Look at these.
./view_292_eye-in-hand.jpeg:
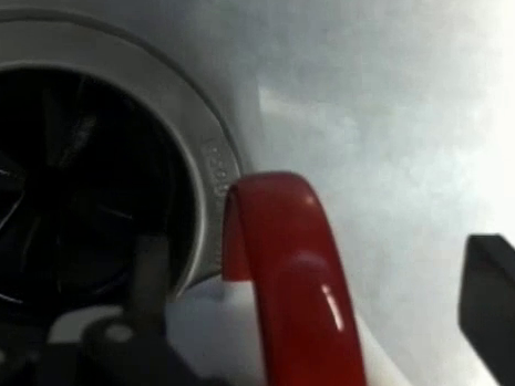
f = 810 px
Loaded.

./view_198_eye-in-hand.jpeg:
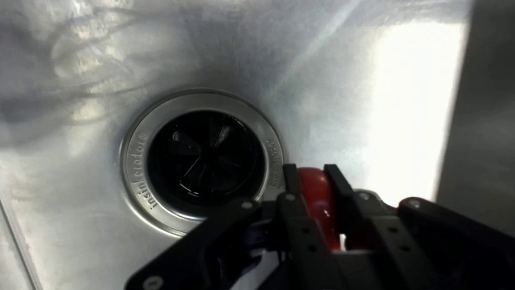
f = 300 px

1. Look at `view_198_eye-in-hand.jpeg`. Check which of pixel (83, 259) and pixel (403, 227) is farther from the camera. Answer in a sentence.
The farther one is pixel (83, 259).
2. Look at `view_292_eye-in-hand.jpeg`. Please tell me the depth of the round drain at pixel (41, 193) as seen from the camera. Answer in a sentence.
The depth is 22.0 cm.
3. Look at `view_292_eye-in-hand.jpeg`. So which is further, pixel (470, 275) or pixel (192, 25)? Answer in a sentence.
That would be pixel (192, 25).
